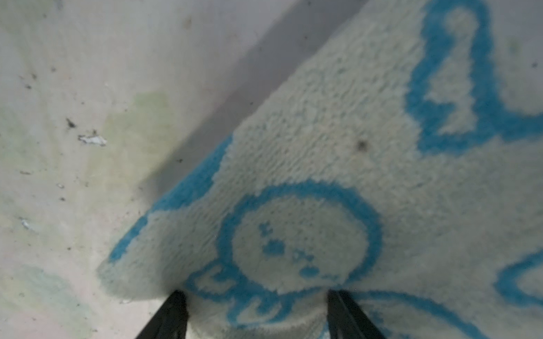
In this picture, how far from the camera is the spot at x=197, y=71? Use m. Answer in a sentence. The depth at the spot at x=197, y=71 is 0.079m.
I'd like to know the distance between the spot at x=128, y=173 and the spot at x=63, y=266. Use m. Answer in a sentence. The segment joining the spot at x=128, y=173 and the spot at x=63, y=266 has a length of 0.067m.
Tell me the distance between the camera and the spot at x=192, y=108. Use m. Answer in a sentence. In this image, the depth of the spot at x=192, y=108 is roughly 0.083m.
